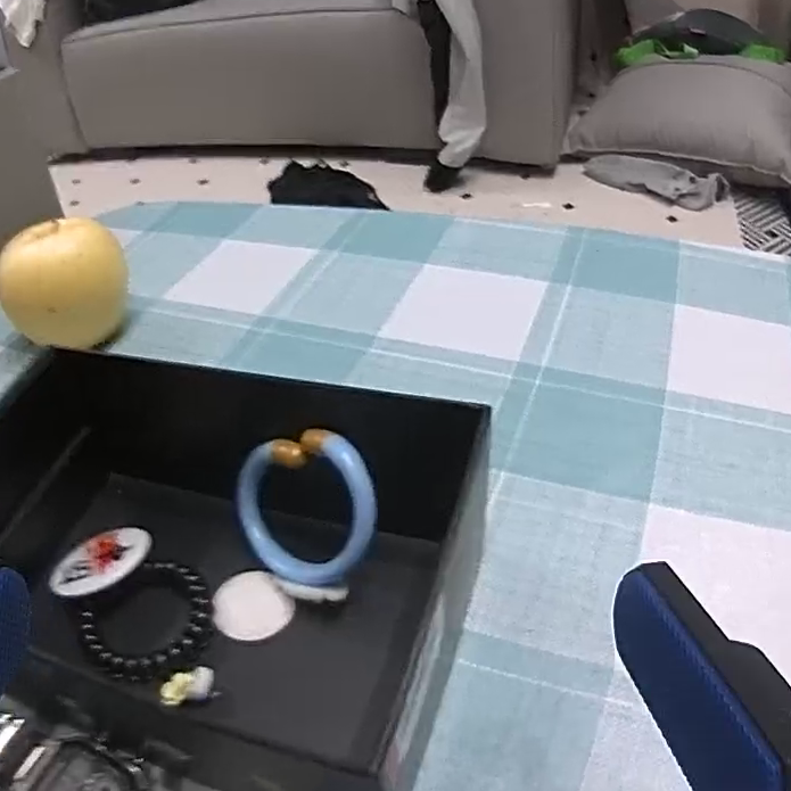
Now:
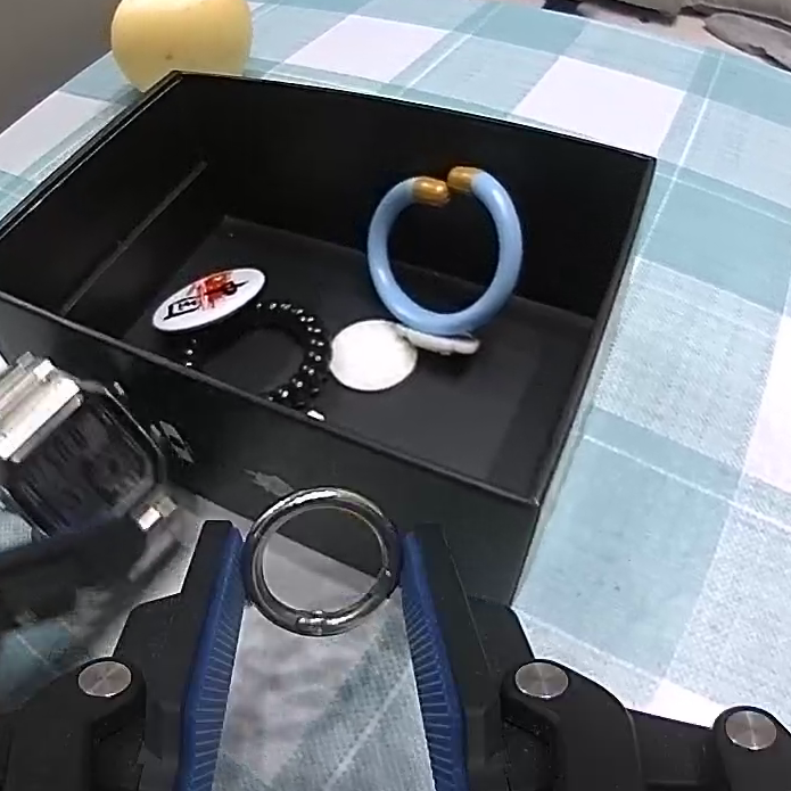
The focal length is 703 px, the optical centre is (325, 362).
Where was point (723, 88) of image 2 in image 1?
[586, 269]
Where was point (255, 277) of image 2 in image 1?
[141, 538]
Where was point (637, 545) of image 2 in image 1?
[515, 755]
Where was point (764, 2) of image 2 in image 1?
[641, 137]
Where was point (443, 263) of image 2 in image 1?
[315, 508]
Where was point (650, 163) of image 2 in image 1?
[488, 401]
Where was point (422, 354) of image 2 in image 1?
[298, 603]
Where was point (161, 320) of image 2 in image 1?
[58, 585]
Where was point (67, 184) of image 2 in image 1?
out of view
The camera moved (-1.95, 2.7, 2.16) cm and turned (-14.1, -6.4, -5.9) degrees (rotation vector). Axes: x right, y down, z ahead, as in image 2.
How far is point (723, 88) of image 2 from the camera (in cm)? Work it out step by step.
In image 1: (586, 269)
Lens distortion: too large to triangulate
Depth by eye ≈ 32.6 cm
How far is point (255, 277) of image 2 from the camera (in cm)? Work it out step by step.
In image 1: (141, 538)
Lens distortion: too large to triangulate
Depth by eye ≈ 24.6 cm
